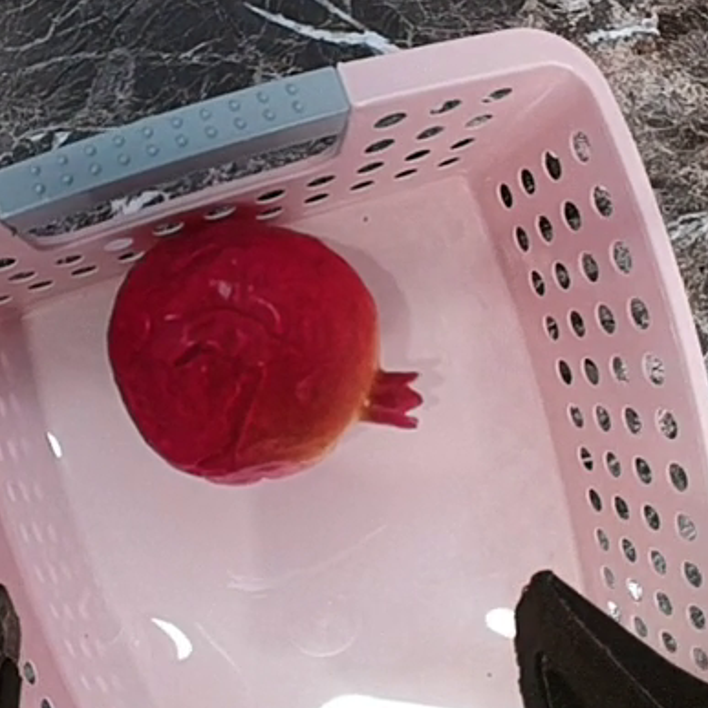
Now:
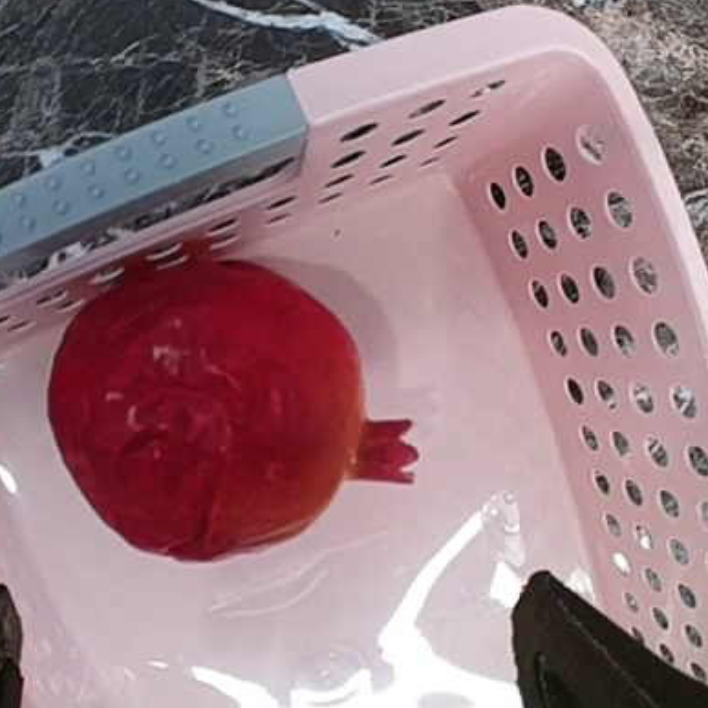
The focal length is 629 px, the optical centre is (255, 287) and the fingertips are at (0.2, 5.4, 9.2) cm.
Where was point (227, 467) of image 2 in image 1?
[263, 380]
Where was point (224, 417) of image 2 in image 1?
[264, 338]
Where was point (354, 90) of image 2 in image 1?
[388, 82]
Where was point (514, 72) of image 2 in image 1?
[519, 81]
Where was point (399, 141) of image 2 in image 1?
[423, 135]
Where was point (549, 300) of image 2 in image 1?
[545, 288]
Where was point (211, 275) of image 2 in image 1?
[260, 229]
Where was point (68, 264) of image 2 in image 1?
[140, 211]
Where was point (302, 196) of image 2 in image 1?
[339, 177]
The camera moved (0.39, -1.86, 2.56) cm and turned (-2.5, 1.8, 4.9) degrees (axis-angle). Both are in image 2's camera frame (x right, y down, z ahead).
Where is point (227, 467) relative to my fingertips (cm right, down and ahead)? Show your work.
Same point in image 1: (263, 380)
Lens distortion: small
Without the rotation = (263, 380) rotated by (2.5, -1.8, -4.9) degrees = (250, 352)
Disparity in y = 352 - 467 = -115 px
Pixels from centre = 352 - 287 = 65 px
Depth = (focal length * move down - pixels from centre * move ahead) / disparity = (629 * (-1.86) - 65 * 2.56) / (-115) = (-1169.94 - 166.4) / (-115) = -1336.34 / (-115) = 11.6 cm
Right of the camera = (x - centre x) * depth / focal length = (227 - 255) * 11.6 / 629 = -0.5 cm
Down from the camera = (y - centre y) * depth / focal length = (467 - 287) * 11.6 / 629 = 3.3 cm
From the fingertips = (right, down, depth) - fingertips = (-0.5, 3.3, 11.6) - (0.2, 5.4, 9.2) = (-0.7, -2.1, 2.4) cm
Between the fingers? no
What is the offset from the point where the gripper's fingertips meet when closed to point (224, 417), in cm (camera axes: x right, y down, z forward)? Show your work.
Same point in image 1: (264, 338)
Lens distortion: small
Without the rotation = (264, 338) rotated by (2.5, -1.8, -4.9) degrees = (247, 310)
Disparity in y = 310 - 417 = -107 px
Pixels from centre = 310 - 287 = 23 px
Depth = (focal length * move down - pixels from centre * move ahead) / disparity = (629 * (-1.86) - 23 * 2.56) / (-107) = (-1169.94 - 58.88) / (-107) = -1228.82 / (-107) = 11.5 cm
Right of the camera = (x - centre x) * depth / focal length = (224 - 255) * 11.5 / 629 = -0.6 cm
Down from the camera = (y - centre y) * depth / focal length = (417 - 287) * 11.5 / 629 = 2.4 cm
From the fingertips = (right, down, depth) - fingertips = (-0.6, 2.4, 11.5) - (0.2, 5.4, 9.2) = (-0.8, -3.0, 2.3) cm
Between the fingers? no
